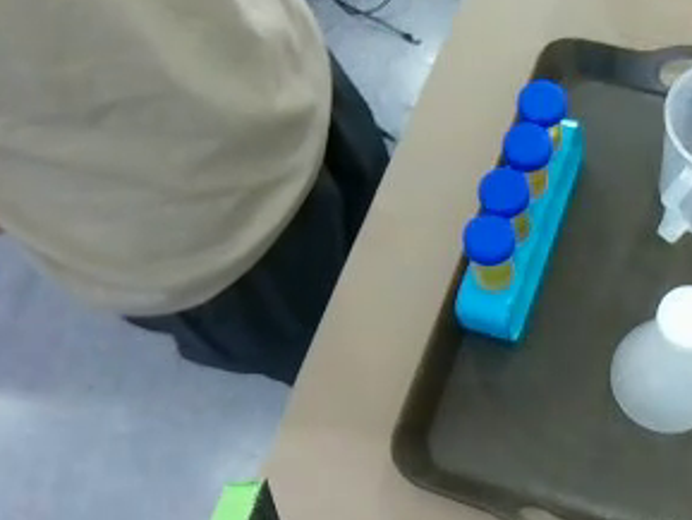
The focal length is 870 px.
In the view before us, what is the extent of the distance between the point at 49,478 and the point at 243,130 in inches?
51.55

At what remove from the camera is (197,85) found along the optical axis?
63.8 cm

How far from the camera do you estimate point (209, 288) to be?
2.633ft

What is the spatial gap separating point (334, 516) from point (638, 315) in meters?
0.272

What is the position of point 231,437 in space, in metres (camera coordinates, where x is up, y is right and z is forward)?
(-0.346, -0.228, 1.675)

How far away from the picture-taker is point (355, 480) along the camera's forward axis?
2.080 feet

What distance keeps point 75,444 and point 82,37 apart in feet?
4.493

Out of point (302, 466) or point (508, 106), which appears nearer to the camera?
point (302, 466)

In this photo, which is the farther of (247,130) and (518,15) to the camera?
(518,15)

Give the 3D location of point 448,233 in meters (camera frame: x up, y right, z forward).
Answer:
(0.021, 0.082, 0.692)

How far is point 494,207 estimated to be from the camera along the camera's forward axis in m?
0.561

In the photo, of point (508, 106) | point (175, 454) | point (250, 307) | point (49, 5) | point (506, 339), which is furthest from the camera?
point (175, 454)

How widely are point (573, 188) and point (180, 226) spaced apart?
0.326 metres

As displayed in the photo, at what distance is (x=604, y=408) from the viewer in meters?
0.601

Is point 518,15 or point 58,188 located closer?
point 58,188

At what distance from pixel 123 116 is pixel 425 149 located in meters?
0.254

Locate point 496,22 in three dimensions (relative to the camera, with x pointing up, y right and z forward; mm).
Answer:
(215, 135, 761)

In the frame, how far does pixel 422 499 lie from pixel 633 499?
15.2 cm

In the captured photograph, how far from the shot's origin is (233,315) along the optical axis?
34.64 inches

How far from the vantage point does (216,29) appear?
25.39 inches

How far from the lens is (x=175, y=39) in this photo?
0.613 metres

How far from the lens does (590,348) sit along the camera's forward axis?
24.45 inches

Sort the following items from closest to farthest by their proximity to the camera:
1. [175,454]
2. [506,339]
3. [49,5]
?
[49,5], [506,339], [175,454]
